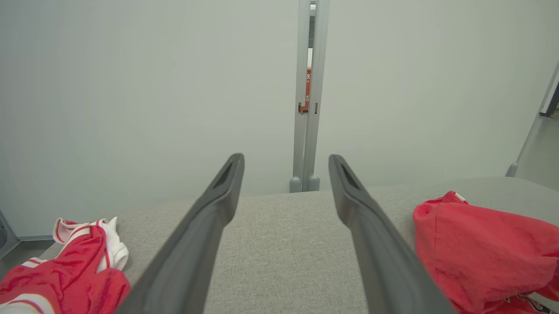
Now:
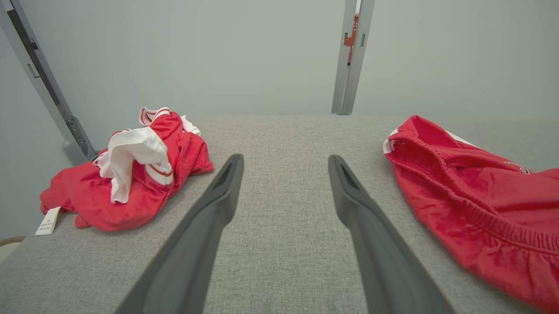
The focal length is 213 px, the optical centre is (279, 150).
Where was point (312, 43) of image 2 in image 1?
[267, 114]
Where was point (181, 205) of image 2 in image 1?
out of view
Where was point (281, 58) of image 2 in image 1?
[236, 128]
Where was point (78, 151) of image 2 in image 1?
out of view
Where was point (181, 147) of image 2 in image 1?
[90, 301]
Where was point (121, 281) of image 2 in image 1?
out of view
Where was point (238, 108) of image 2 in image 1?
[192, 179]
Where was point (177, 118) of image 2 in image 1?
[98, 238]
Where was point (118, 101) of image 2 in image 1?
[49, 179]
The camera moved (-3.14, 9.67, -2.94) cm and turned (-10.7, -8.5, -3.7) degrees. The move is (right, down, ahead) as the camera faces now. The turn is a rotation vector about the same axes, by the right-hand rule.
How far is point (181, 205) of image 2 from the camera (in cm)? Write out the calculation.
In image 1: out of view, so can't triangulate
Estimated depth ≈ 24.0 cm
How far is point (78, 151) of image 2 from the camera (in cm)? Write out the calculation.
In image 1: out of view, so can't triangulate
Estimated depth ≈ 61.4 cm
